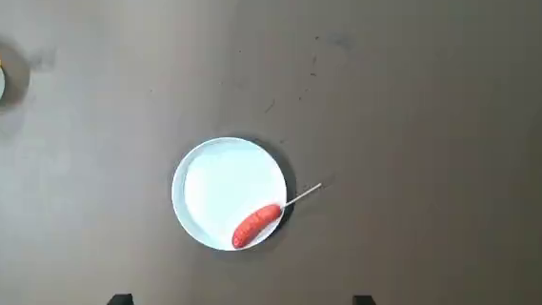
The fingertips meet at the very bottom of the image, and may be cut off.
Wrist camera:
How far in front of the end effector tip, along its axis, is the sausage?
41.7 centimetres
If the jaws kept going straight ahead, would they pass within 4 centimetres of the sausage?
nope
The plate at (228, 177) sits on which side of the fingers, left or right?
left
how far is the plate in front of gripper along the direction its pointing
44.1 centimetres
